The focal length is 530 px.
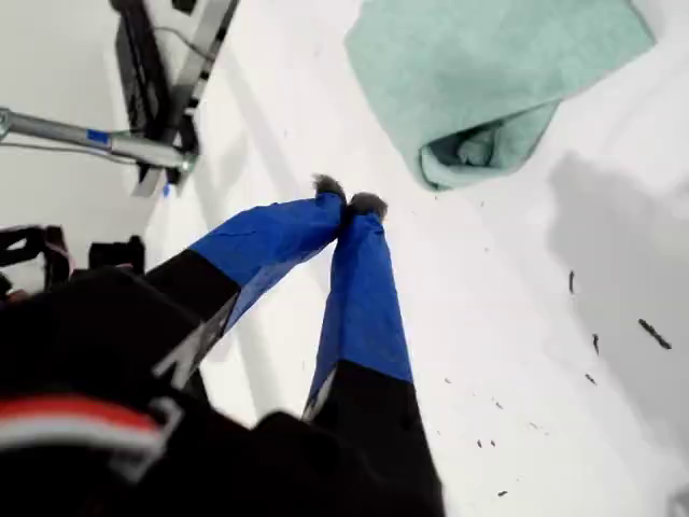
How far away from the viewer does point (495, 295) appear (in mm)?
313

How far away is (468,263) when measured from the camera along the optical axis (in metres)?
0.332

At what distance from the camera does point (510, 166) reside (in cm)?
30.6

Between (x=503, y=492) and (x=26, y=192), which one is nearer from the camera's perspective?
(x=503, y=492)

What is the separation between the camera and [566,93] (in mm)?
284

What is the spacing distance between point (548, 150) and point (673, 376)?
131mm

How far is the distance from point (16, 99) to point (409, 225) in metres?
1.209

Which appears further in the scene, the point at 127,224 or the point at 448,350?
the point at 127,224

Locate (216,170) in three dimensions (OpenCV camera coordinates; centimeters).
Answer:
(-16.3, -11.5, 69.2)

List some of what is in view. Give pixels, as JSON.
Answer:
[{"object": "metal bar", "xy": [98, 141]}]

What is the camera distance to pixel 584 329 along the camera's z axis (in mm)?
268

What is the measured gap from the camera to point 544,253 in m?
0.291

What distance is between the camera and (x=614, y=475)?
0.248 m

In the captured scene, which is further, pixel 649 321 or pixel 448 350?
pixel 448 350

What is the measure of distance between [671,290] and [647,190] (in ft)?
0.159

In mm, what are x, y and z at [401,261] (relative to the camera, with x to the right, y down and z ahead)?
(43, 2, 382)

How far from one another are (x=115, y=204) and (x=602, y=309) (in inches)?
53.89

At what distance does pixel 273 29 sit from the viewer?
23.24 inches
